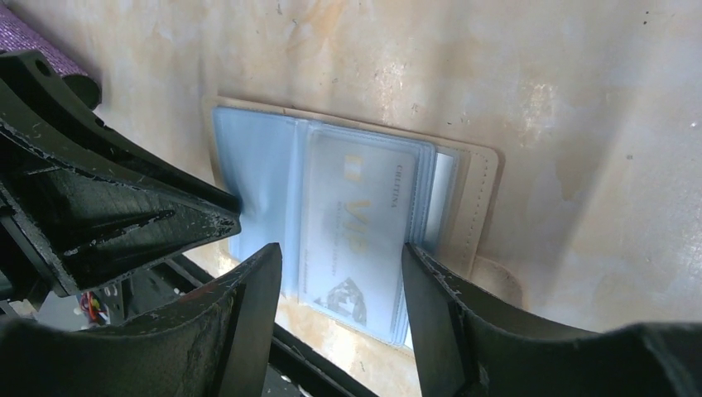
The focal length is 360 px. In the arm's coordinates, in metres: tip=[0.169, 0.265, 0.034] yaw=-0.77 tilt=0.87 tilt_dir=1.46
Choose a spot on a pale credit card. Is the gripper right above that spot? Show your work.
Pale credit card: at (359, 177)
Where the gripper would land: (364, 239)
Gap right in the picture ≈ -0.002 m
Gap up in the picture ≈ 0.028 m
Picture right, in the arm's axes = (cos(yaw), sin(yaw)) = (cos(-0.77), sin(-0.77)) = (0.718, -0.696)
Picture up, in the arm's axes = (-sin(yaw), cos(yaw)) = (0.696, 0.718)
Move = gap right · picture right + gap up · picture up = -0.002 · (0.718, -0.696) + 0.028 · (0.696, 0.718) = (0.018, 0.021) m
Target = tip + move = (0.169, 0.265) + (0.018, 0.021) = (0.187, 0.286) m
Length of the move = √(0.018² + 0.021²) = 0.028 m
Lined up (within 0.02 m)? 0.028 ≥ 0.02, so no
